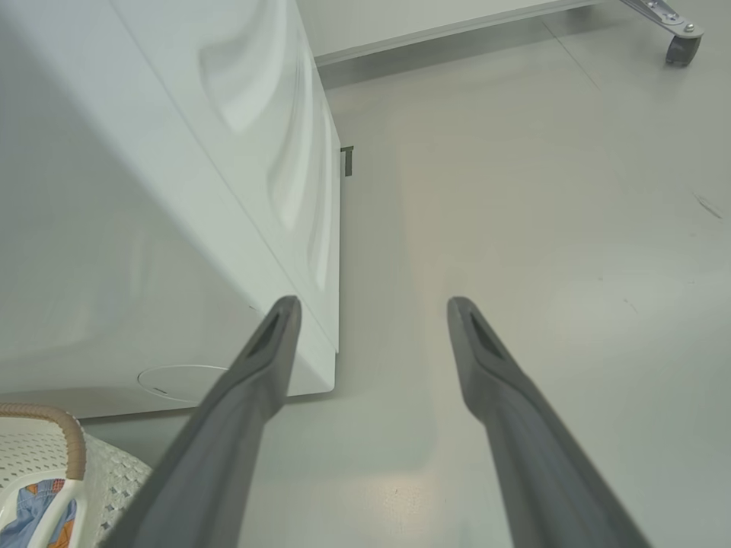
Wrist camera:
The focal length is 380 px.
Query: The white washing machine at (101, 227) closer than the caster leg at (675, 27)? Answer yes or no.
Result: Yes
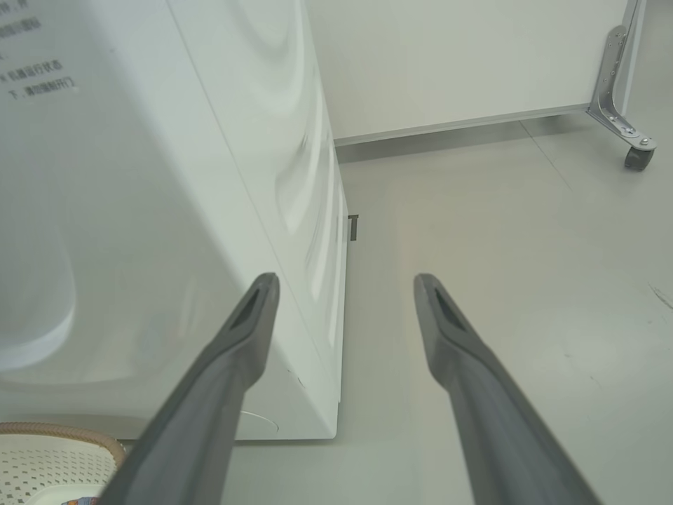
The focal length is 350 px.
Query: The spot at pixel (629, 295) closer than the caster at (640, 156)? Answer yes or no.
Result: Yes
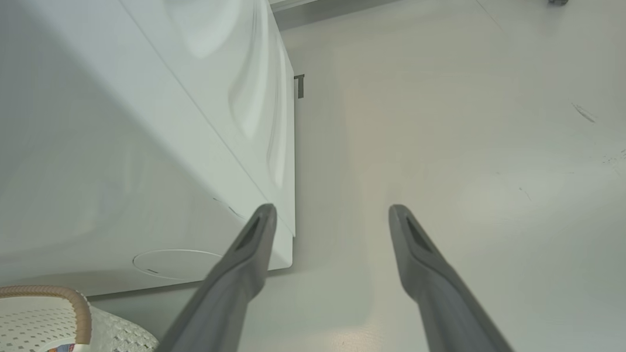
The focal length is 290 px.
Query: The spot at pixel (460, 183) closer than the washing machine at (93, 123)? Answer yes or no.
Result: No
